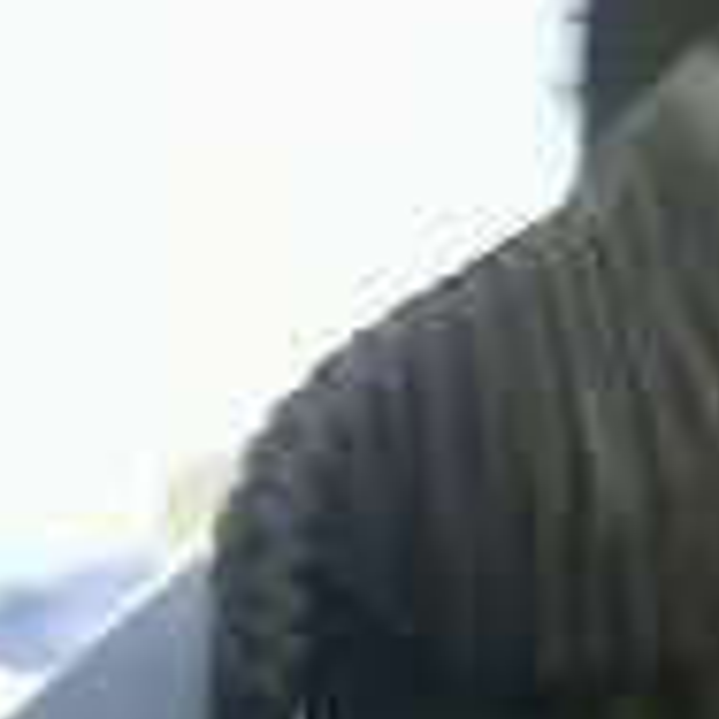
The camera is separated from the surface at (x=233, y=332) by 34.0 centimetres.
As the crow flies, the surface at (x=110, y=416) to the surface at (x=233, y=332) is 2.9 centimetres.
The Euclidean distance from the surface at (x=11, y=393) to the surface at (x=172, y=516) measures 3.6 centimetres.
